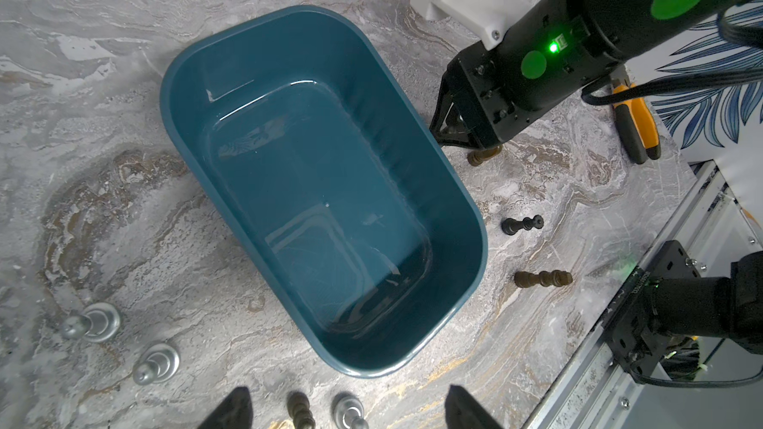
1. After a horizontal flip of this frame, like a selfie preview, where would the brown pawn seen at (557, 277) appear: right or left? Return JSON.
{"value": "left"}
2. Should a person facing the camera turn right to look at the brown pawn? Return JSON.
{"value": "no"}
